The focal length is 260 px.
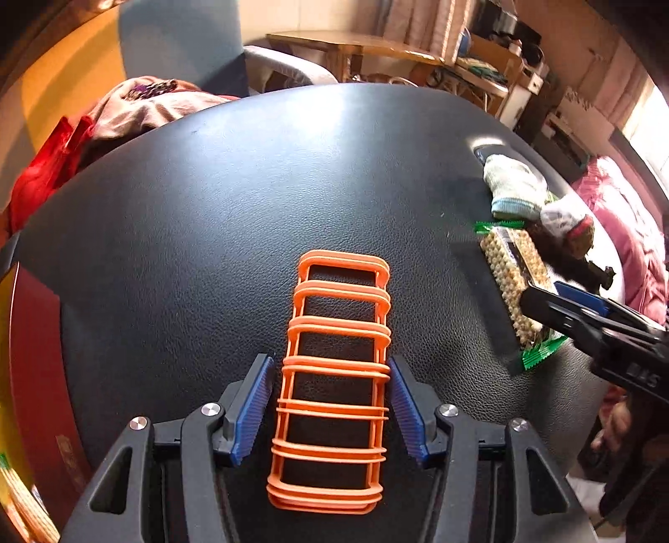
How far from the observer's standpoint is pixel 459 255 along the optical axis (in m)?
0.17

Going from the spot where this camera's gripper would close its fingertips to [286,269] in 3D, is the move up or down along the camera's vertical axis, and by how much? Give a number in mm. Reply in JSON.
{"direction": "up", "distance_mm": 48}

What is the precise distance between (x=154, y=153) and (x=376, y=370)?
30.1 centimetres

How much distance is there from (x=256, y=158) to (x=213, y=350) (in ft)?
0.56

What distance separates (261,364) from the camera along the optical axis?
0.10 m

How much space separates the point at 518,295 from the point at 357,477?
0.15m

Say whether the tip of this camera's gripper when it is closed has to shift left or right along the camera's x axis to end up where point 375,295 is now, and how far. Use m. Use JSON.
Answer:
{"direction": "right", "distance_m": 0.024}

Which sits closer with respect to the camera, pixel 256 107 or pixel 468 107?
pixel 256 107

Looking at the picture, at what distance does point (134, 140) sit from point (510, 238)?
0.43 m

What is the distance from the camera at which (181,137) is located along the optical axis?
0.22 m

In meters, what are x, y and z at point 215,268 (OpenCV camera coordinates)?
(-0.070, -0.014, 0.149)

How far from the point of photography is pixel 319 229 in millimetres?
168

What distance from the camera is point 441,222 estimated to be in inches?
7.24

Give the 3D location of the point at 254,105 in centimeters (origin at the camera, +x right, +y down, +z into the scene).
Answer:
(-9.7, -24.1, 25.8)

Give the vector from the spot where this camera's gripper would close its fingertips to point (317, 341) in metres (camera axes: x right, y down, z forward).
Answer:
(-0.005, -0.008, 0.003)

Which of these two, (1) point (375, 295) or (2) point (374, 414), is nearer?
(2) point (374, 414)

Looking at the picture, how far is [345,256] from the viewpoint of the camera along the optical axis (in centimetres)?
14.5

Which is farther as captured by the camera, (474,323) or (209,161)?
(209,161)

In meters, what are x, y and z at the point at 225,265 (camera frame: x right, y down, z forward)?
(-0.064, -0.017, 0.150)

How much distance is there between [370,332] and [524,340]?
115 millimetres

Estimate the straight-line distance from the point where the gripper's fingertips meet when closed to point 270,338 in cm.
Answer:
3.2

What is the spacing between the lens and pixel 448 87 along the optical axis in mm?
1040

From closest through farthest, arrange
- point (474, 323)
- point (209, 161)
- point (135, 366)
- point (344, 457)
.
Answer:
point (344, 457)
point (135, 366)
point (474, 323)
point (209, 161)

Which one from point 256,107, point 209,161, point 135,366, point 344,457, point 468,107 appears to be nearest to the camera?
point 344,457

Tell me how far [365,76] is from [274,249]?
41.51 inches

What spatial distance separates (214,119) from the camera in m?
0.24

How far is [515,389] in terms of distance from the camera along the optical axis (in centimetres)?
12.7
